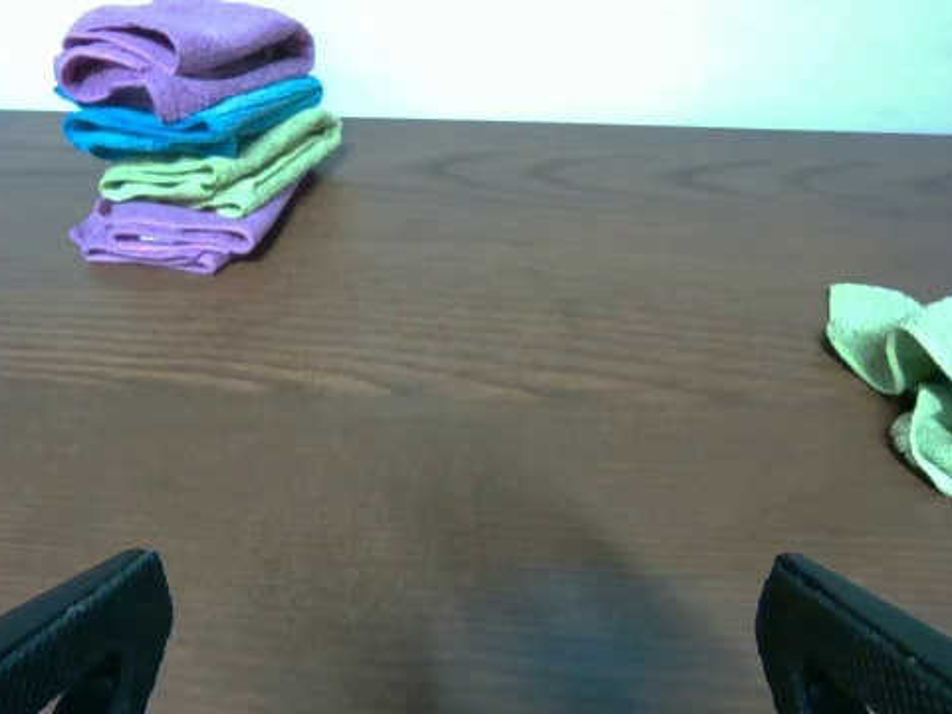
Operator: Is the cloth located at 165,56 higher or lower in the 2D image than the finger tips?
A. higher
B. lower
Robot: A
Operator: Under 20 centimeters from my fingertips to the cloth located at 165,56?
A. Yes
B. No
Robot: B
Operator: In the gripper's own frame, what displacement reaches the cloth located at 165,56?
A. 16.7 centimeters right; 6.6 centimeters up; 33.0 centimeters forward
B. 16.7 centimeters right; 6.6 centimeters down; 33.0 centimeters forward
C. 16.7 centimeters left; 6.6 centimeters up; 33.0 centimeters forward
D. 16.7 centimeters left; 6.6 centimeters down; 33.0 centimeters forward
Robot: C
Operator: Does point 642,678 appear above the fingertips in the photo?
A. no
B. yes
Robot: A
